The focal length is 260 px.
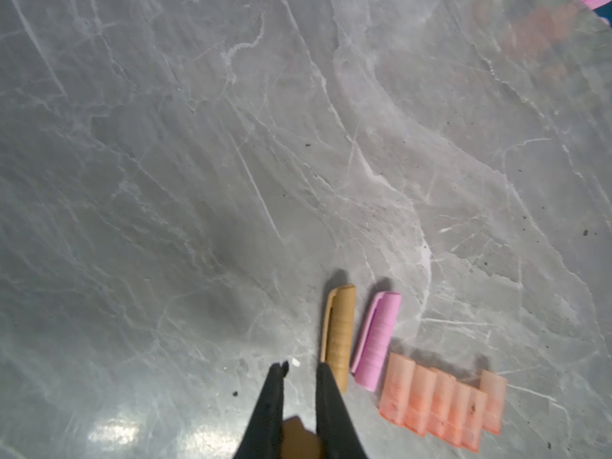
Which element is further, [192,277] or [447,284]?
[447,284]

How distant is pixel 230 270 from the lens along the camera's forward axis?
0.467ft

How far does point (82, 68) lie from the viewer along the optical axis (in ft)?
0.422

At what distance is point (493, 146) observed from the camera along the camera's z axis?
0.722ft

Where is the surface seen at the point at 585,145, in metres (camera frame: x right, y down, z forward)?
(0.285, -0.081, 0.264)

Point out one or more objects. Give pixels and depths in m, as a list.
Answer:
- brown pen cap (300,433): 0.071 m
- tan-gold cap (340,337): 0.149 m
- pink cap (374,337): 0.157 m

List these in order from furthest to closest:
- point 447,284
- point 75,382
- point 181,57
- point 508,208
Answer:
point 508,208, point 447,284, point 181,57, point 75,382

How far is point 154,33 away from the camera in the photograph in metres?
0.141

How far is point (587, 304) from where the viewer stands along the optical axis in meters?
0.242

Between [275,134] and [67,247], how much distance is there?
11.8cm

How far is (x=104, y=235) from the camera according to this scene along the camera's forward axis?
0.125 metres

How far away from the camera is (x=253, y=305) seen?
0.145 metres

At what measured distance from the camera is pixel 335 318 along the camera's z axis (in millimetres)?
152

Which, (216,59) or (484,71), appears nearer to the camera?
(216,59)

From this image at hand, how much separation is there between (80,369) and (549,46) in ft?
1.449

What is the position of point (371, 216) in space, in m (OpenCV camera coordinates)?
(0.044, -0.008, 0.175)

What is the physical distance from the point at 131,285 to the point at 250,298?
0.194 ft

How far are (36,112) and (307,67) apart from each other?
14.5 centimetres
